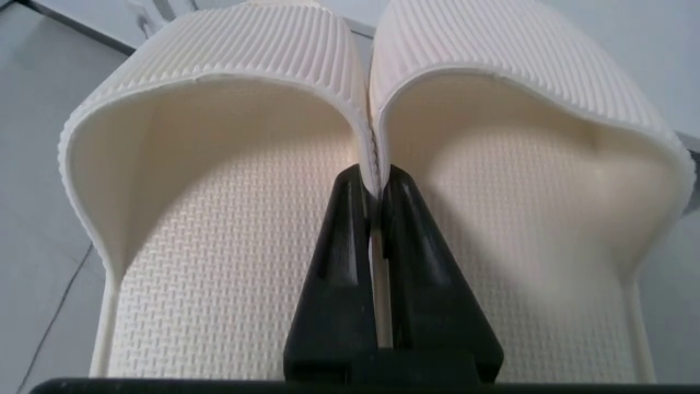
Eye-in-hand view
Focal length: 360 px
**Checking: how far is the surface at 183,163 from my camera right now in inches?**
8.4

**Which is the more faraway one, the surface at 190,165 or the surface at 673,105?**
surface at 673,105

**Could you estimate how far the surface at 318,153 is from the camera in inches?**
9.0

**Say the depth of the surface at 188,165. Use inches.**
8.5

